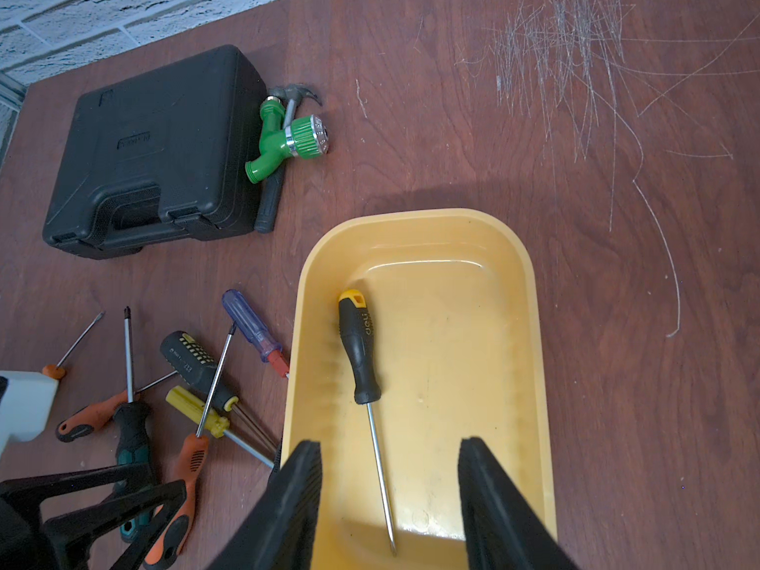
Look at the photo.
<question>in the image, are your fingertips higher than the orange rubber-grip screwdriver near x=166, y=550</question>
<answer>Yes.</answer>
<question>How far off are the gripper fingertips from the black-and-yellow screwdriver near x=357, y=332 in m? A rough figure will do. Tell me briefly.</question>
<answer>0.18 m from the fingertips.</answer>
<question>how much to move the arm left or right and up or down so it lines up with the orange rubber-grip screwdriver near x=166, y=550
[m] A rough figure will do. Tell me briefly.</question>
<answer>0.19 m left and 0.24 m down, roughly.</answer>
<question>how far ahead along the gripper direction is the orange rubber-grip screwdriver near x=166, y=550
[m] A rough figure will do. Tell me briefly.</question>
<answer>Roughly 0.09 m.</answer>
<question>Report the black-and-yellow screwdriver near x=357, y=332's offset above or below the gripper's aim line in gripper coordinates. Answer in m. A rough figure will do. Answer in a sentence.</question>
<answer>It's 0.08 m down.</answer>
